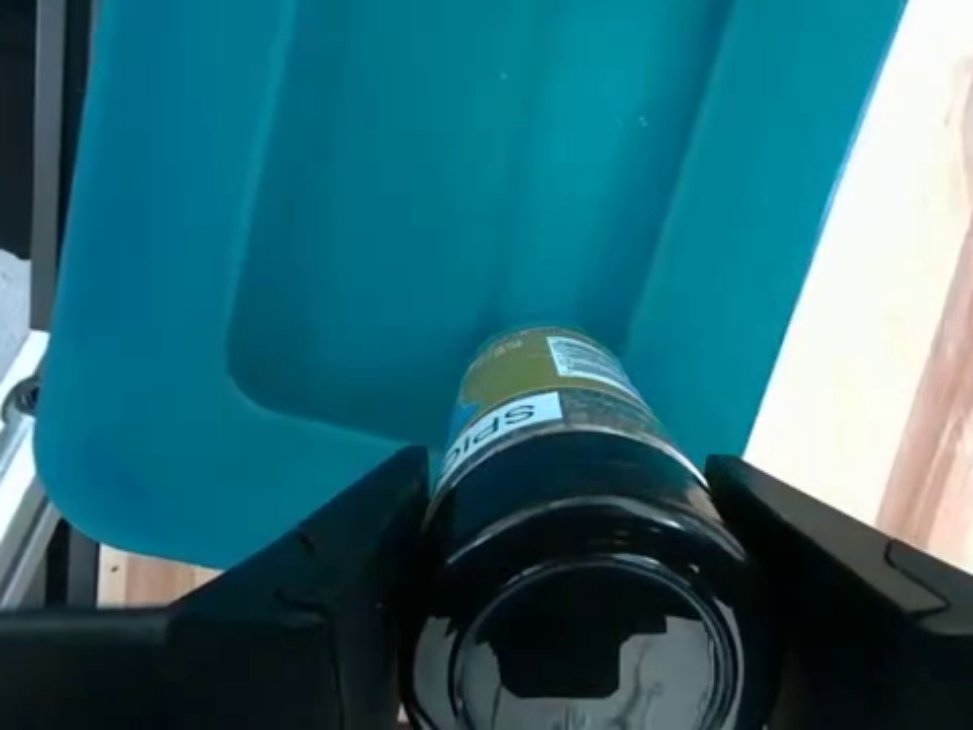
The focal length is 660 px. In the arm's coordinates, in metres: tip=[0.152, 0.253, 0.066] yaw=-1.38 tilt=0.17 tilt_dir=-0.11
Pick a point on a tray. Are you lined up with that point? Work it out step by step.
Tray: at (448, 183)
Going straight down, the gripper lands at: (573, 479)
Error right in the image ≈ -0.022 m
Error up in the image ≈ 0.053 m
Image right, in the arm's axes = (cos(yaw), sin(yaw)) = (cos(-1.38), sin(-1.38)) = (0.190, -0.982)
Image up, in the arm's axes = (-sin(yaw), cos(yaw)) = (0.982, 0.190)
Move = error right × image right + error up × image up = -0.022 × (0.190, -0.982) + 0.053 × (0.982, 0.190) = (0.048, 0.032) m
Goal = tip + move = (0.152, 0.253) + (0.048, 0.032) = (0.200, 0.285) m
Distance to move = √(0.048² + 0.032²) = 0.058 m
Lined up (within 0.02 m)? 0.058 ≥ 0.02, so no
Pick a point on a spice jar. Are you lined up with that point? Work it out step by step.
Spice jar: at (540, 406)
Going straight down, the gripper lands at: (573, 479)
Error right in the image ≈ -0.006 m
Error up in the image ≈ 0.014 m
Image right, in the arm's axes = (cos(yaw), sin(yaw)) = (cos(-1.38), sin(-1.38)) = (0.190, -0.982)
Image up, in the arm's axes = (-sin(yaw), cos(yaw)) = (0.982, 0.190)
Move = error right × image right + error up × image up = -0.006 × (0.190, -0.982) + 0.014 × (0.982, 0.190) = (0.013, 0.009) m
Goal = tip + move = (0.152, 0.253) + (0.013, 0.009) = (0.165, 0.262) m
Distance to move = √(0.013² + 0.009²) = 0.016 m
Lined up (within 0.02 m)? 0.016 < 0.02, so yes
